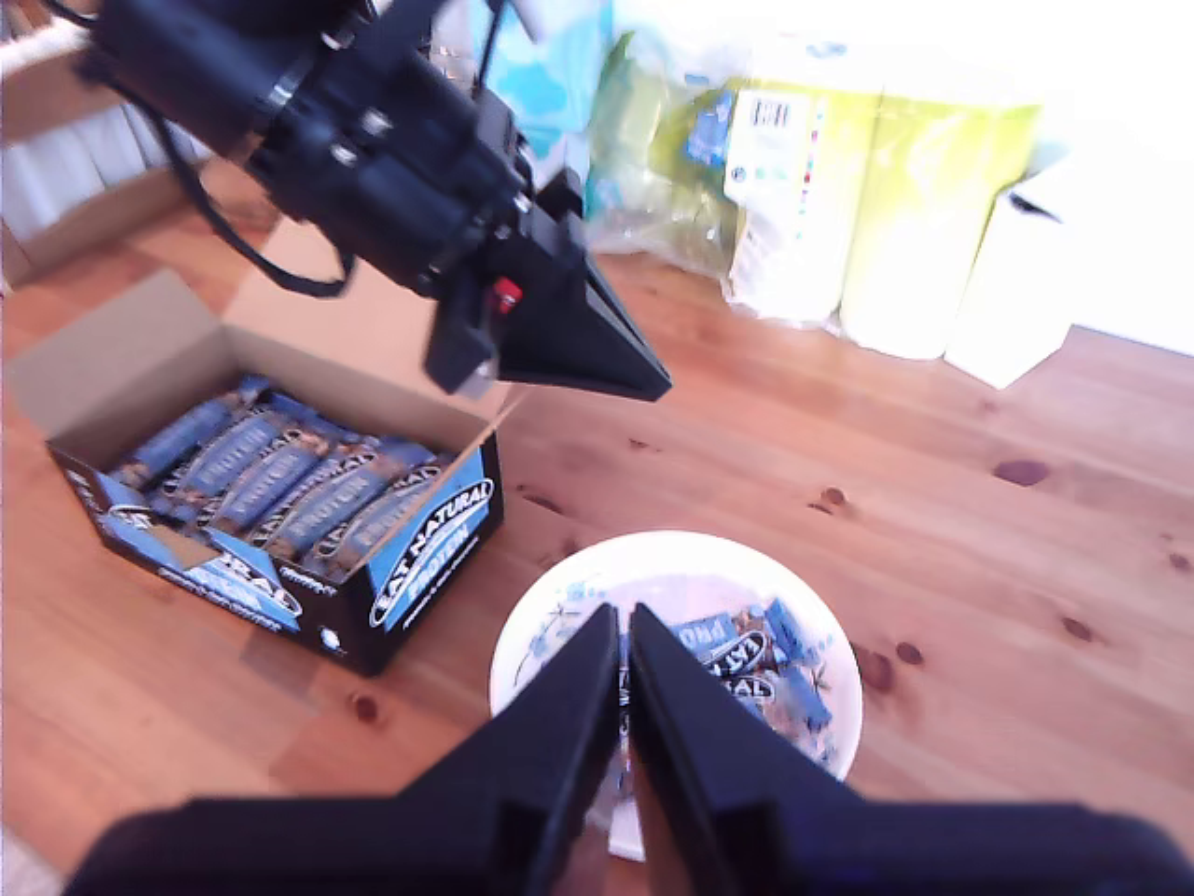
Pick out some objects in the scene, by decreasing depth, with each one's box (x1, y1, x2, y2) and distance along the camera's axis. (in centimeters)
1. open cardboard box: [0, 4, 185, 286]; 80.3 cm
2. clear plastic bag: [586, 32, 739, 276]; 79.5 cm
3. white paper box: [946, 162, 1078, 388]; 64.8 cm
4. yellow paper towel roll: [840, 93, 1039, 358]; 61.5 cm
5. blue protein bar: [112, 375, 269, 491]; 57.1 cm
6. open cardboard box: [7, 265, 513, 674]; 53.5 cm
7. white plate: [489, 532, 862, 861]; 51.4 cm
8. blue protein bar: [265, 439, 435, 560]; 50.8 cm
9. blue protein bar: [763, 599, 817, 665]; 47.4 cm
10. blue protein bar: [672, 612, 739, 661]; 46.9 cm
11. blue protein bar: [302, 457, 451, 579]; 46.9 cm
12. blue protein bar: [782, 666, 832, 732]; 44.7 cm

